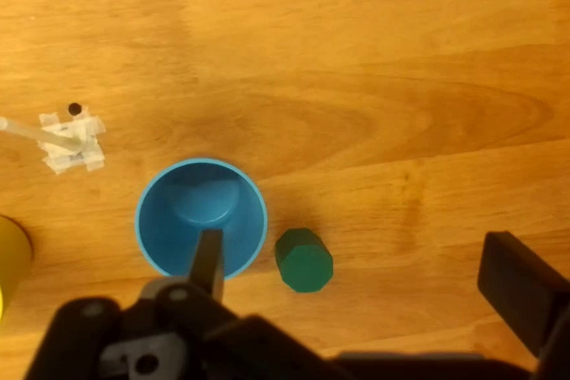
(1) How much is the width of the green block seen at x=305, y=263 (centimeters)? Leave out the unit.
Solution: 4
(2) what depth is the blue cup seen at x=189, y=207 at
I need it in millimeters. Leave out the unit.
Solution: 363
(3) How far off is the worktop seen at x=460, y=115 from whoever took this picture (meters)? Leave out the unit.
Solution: 0.37
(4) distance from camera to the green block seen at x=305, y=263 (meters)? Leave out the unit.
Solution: 0.34
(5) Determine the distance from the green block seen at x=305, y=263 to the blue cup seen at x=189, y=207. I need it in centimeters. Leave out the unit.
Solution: 10
